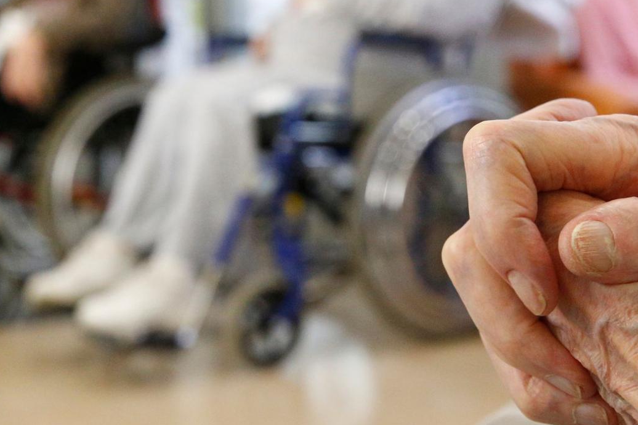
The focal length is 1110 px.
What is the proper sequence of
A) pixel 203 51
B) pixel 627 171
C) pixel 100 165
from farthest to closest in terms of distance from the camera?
pixel 203 51 > pixel 100 165 > pixel 627 171

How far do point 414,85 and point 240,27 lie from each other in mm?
2298

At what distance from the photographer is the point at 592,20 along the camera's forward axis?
3016 millimetres

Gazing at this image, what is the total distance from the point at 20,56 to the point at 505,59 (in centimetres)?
140

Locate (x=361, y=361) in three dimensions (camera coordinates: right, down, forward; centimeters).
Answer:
(11, 37, 277)

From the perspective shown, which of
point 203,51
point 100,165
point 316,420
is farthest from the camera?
point 203,51

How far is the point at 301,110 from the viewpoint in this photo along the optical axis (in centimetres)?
274

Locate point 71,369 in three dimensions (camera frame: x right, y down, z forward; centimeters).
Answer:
(-61, 39, 279)

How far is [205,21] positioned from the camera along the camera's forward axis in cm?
505

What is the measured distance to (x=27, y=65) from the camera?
323 centimetres

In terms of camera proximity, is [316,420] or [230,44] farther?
[230,44]

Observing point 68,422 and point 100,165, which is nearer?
point 68,422

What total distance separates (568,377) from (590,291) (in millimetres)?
61

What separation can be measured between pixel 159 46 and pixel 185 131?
0.66 m

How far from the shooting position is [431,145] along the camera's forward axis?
272 cm

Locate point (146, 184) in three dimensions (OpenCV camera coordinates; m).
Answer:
(-0.44, -0.07, 2.89)

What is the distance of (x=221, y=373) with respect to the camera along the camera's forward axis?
2688 mm

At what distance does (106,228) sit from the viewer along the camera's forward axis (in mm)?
2907

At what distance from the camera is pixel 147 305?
2.59 metres

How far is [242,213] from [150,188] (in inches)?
14.6

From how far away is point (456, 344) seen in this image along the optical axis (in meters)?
2.89

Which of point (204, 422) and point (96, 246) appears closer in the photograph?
point (204, 422)

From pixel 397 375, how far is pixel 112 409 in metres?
0.66
